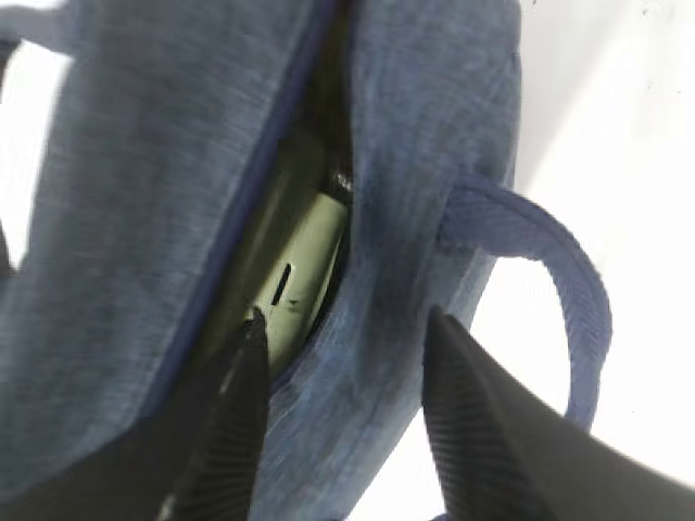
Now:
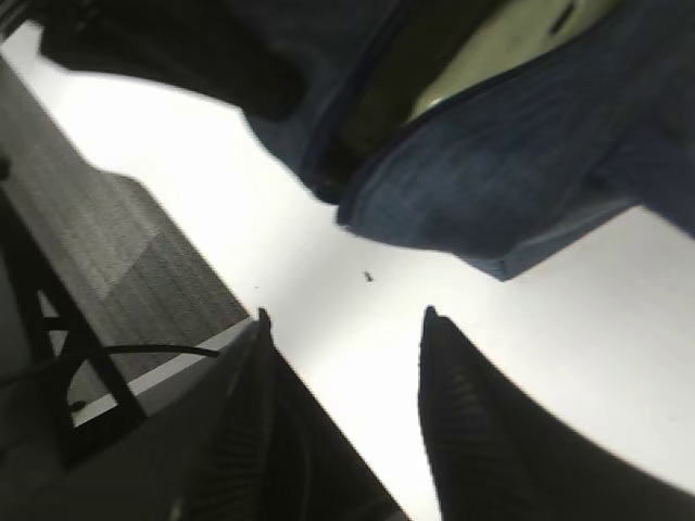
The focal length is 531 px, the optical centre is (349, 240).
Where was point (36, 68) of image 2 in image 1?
out of view
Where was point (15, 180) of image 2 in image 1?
out of view
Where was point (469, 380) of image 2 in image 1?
on the gripper
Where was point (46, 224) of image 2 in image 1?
out of view
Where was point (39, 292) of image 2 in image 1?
out of view
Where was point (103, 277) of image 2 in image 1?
out of view
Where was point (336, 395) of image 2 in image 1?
out of view
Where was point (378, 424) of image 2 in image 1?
out of view
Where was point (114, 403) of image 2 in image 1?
out of view
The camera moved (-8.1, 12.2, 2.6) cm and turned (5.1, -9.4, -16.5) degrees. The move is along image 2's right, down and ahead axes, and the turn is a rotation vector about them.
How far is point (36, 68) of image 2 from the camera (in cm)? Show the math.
Match in image 1: out of view, so can't triangulate
Depth by eye: about 46.4 cm
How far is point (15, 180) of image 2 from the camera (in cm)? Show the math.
Match in image 1: out of view, so can't triangulate
Depth by eye: about 156.2 cm
